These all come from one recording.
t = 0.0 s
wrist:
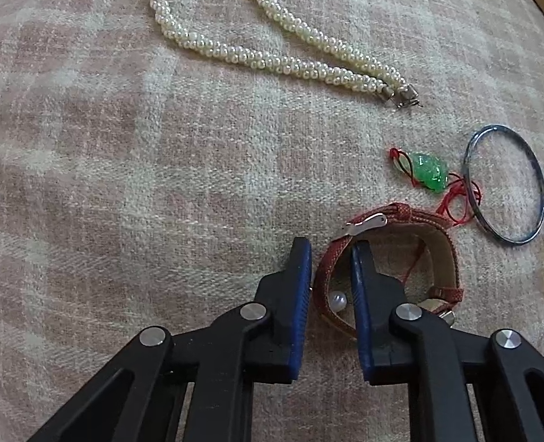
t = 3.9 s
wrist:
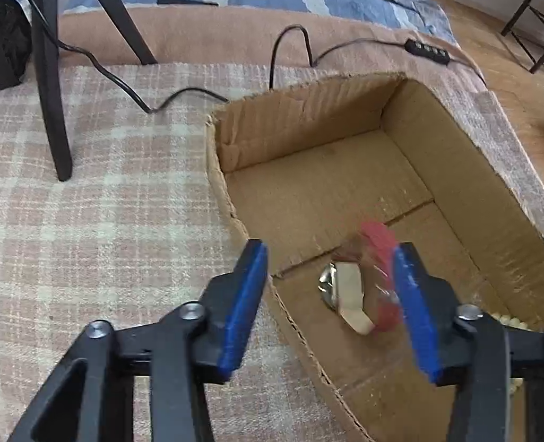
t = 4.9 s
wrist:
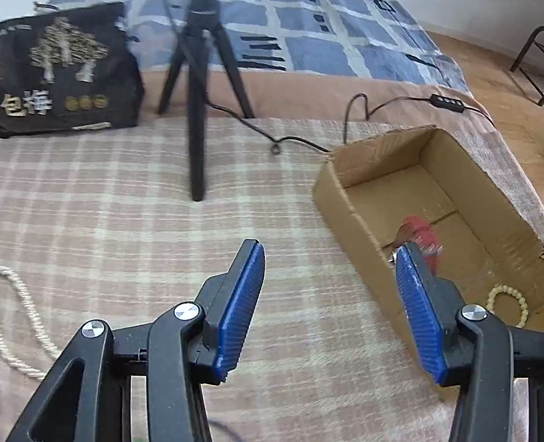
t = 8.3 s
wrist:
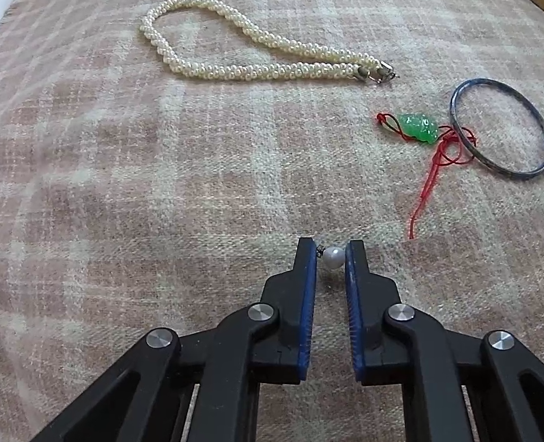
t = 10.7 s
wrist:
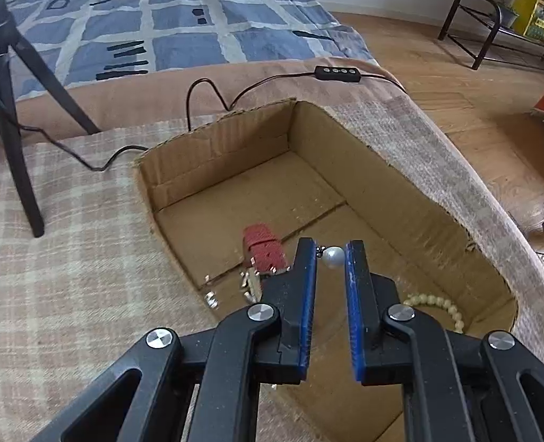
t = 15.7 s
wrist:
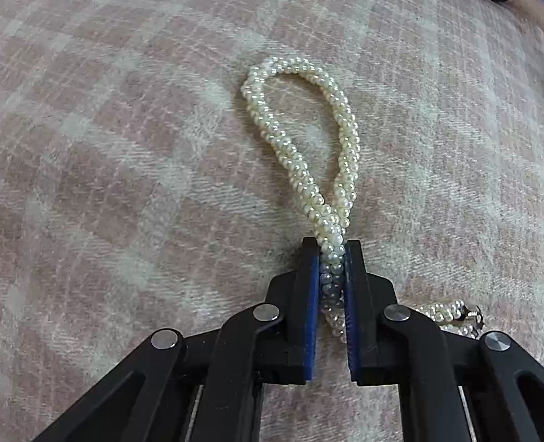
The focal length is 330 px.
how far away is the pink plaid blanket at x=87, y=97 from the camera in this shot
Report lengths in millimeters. about 120 mm
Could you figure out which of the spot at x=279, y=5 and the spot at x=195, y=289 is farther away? the spot at x=279, y=5
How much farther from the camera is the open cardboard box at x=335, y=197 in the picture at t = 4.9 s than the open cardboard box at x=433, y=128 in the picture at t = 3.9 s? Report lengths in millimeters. 54 mm
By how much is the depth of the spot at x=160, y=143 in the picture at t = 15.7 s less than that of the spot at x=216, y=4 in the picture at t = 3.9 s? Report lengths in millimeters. 211 mm
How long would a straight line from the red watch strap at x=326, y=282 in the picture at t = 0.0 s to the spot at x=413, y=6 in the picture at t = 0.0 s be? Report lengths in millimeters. about 176 mm
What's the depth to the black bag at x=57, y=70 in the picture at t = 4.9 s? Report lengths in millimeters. about 270 mm
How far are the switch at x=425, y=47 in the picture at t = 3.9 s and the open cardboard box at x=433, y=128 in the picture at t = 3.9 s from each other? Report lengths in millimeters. about 192 mm
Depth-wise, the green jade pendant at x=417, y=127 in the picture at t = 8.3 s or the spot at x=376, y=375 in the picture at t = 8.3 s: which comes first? the spot at x=376, y=375 in the picture at t = 8.3 s
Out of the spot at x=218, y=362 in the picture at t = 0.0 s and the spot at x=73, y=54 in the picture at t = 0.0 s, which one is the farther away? the spot at x=73, y=54 in the picture at t = 0.0 s
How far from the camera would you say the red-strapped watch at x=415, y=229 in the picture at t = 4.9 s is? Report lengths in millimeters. about 263 mm
